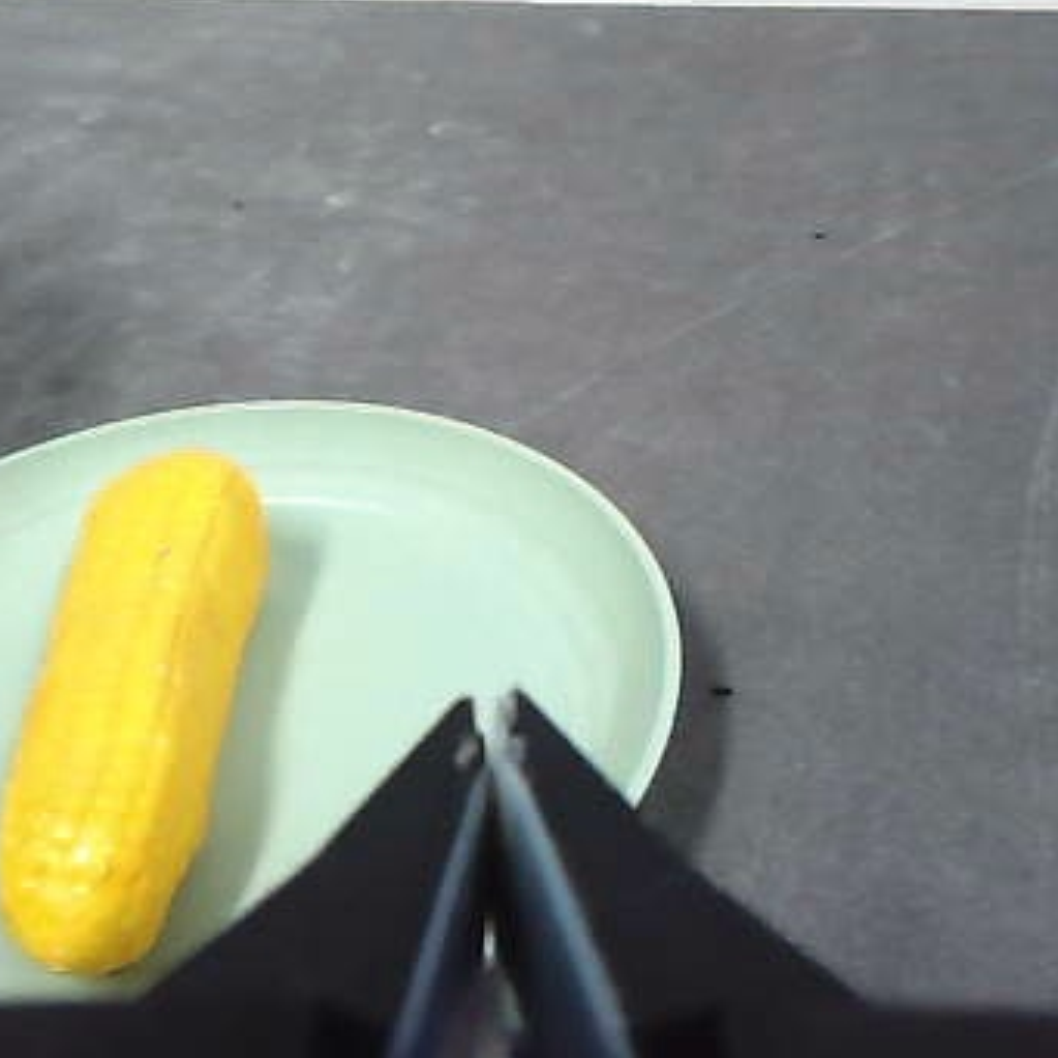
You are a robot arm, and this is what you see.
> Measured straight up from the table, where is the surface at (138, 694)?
3.9 cm
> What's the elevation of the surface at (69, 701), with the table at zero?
3.8 cm
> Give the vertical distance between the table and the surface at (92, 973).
1.7 cm
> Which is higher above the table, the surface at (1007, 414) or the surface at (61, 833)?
the surface at (61, 833)
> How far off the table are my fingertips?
12.1 cm
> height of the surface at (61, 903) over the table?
3.0 cm
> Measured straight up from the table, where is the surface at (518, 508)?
1.8 cm
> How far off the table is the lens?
21.6 cm
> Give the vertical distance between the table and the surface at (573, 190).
0.0 cm
